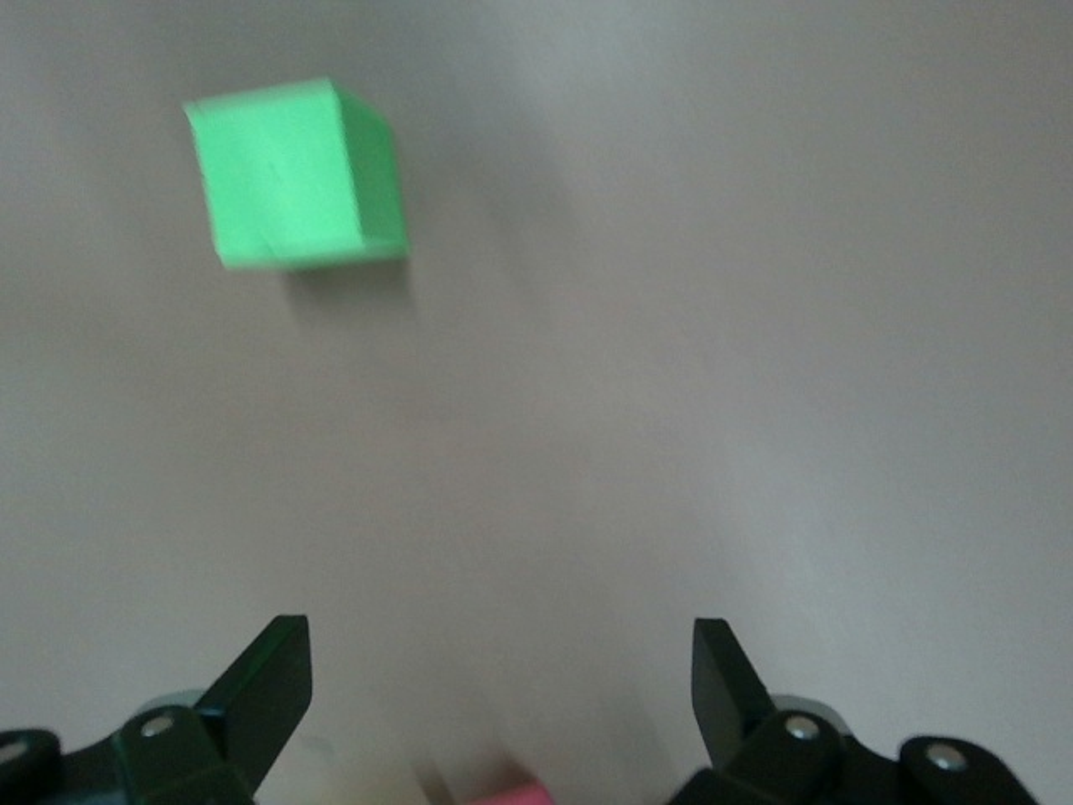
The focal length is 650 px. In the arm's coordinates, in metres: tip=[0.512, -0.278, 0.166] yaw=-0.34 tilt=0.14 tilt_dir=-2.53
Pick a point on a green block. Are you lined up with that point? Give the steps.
Green block: pixel (295, 158)
Going straight down, the gripper lands at: (549, 462)
Gap right in the image ≈ -0.092 m
Gap up in the image ≈ 0.140 m
Image right, in the arm's axes = (cos(yaw), sin(yaw)) = (cos(-0.34), sin(-0.34)) = (0.943, -0.333)
Image up, in the arm's axes = (-sin(yaw), cos(yaw)) = (0.333, 0.943)
Move = gap right × image right + gap up × image up = -0.092 × (0.943, -0.333) + 0.140 × (0.333, 0.943) = (-0.040, 0.163) m
Target = tip + move = (0.512, -0.278) + (-0.040, 0.163) = (0.472, -0.115) m
Length of the move = √((-0.040)² + 0.163²) = 0.168 m
Lined up (within 0.02 m)? 0.168 ≥ 0.02, so no
